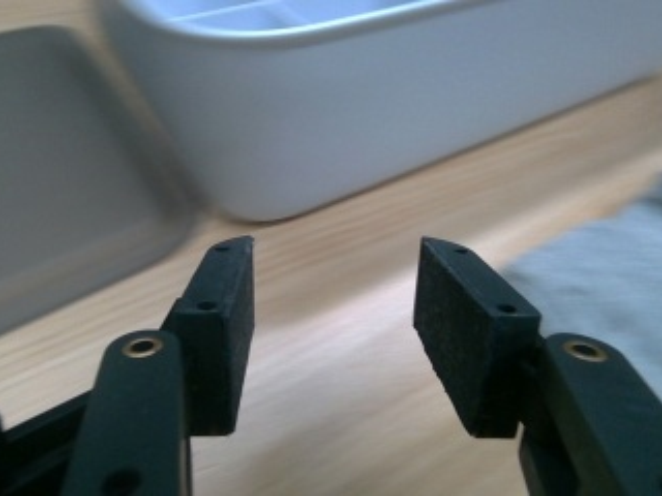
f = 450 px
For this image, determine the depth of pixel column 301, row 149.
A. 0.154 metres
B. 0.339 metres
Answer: A.
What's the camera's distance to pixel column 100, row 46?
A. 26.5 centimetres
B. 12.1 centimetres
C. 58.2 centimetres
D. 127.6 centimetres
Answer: A.
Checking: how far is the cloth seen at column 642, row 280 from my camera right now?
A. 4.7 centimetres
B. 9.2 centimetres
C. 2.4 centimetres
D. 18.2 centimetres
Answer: D.
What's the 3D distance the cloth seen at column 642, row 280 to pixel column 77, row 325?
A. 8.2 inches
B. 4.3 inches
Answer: A.
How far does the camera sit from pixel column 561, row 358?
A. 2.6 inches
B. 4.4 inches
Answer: A.
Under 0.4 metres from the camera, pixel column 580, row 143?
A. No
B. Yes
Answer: B.
